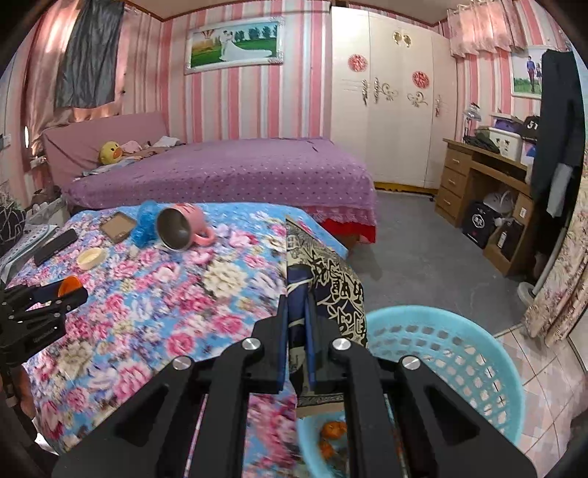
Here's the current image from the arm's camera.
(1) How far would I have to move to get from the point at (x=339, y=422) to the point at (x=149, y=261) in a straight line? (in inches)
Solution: approximately 16.2in
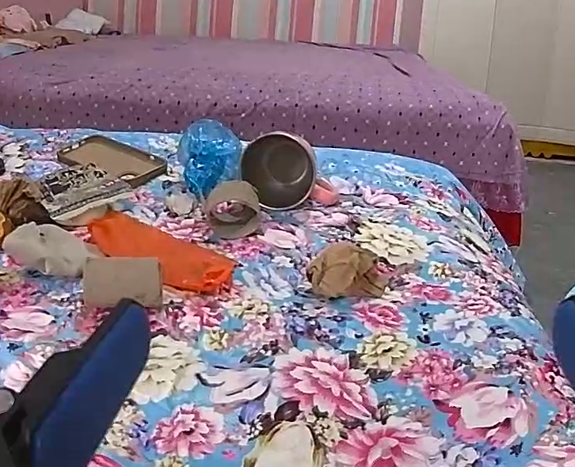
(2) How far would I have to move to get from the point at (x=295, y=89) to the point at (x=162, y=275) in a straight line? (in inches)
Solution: approximately 36.9in
